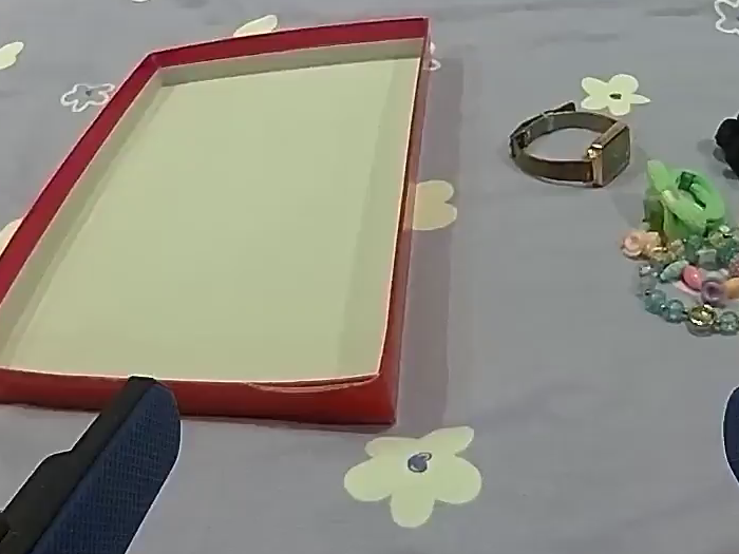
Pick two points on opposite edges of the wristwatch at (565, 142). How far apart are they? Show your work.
Real span ~ 6.7 cm
Edges: (511, 134), (631, 152)
Apparent span = sqrt((631 - 511)**2 + (152 - 134)**2) = 121 px
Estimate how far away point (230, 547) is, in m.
0.176
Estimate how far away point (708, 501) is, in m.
0.183
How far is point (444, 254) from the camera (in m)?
0.294
